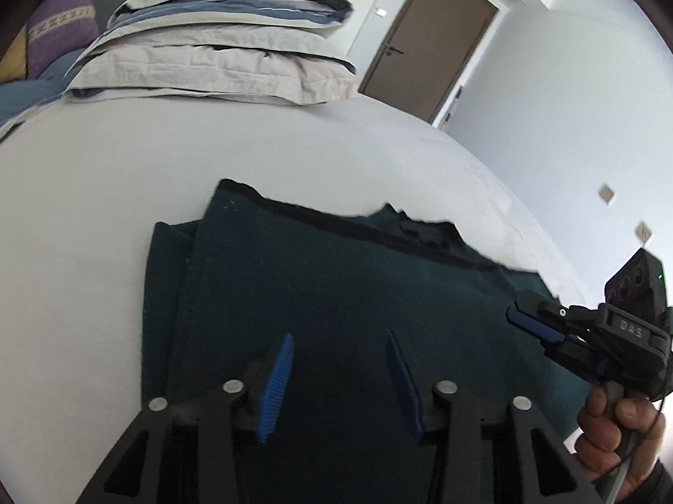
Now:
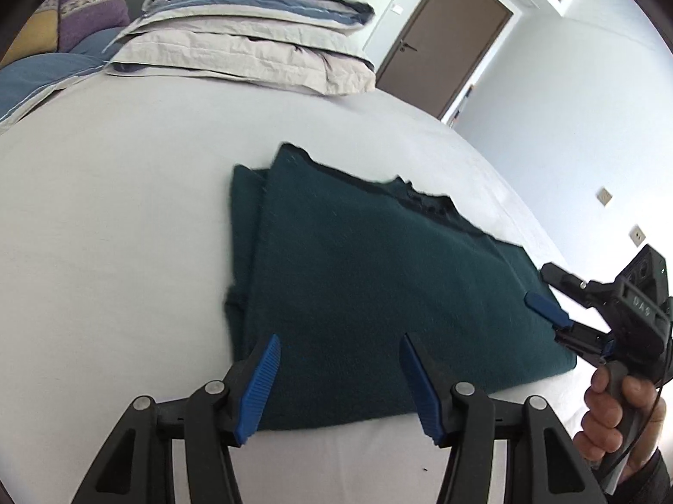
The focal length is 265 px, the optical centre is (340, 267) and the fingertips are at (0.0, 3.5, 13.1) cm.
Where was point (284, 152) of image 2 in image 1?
[221, 195]
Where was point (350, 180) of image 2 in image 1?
[319, 220]
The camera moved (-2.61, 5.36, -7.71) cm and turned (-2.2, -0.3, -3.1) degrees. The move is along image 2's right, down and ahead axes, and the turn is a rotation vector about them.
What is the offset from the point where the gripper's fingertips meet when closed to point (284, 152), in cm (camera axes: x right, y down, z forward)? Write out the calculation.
Match in image 1: (221, 195)
Lens distortion: large, but it mostly cancels out here
With the camera's turn undone = (221, 195) rotated by (2.2, 0.3, 3.1) degrees = (226, 178)
Shift in x = 226 − 284 = -58 px
Pixels from centre = 226 − 340 = -114 px
Depth = (focal length × move right − pixels from centre × move ahead) / shift = (265 × (-2.61) − (-114) × (-7.71)) / (-58) = (-691.65 − 878.94) / (-58) = -1570.59 / (-58) = 27.1 cm
Right of the camera ≈ -6.2 cm
Down from the camera ≈ -12.9 cm
Offset = (right, down, depth) − fingertips = (-6.2, -12.9, 27.1) − (0.0, 3.5, 13.1) = (-6.2, -16.4, 14.0) cm
If I closed now, would that point be between the fingertips? no
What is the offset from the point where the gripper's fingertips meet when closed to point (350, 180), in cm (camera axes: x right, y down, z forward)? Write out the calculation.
Match in image 1: (319, 220)
Lens distortion: too large to triangulate
Depth ≈ 30.2 cm
Right of the camera ≈ 1.3 cm
Down from the camera ≈ -10.3 cm
Offset = (right, down, depth) − fingertips = (1.3, -10.3, 30.2) − (0.0, 3.5, 13.1) = (1.3, -13.8, 17.1) cm
If I closed now, would that point be between the fingertips? no
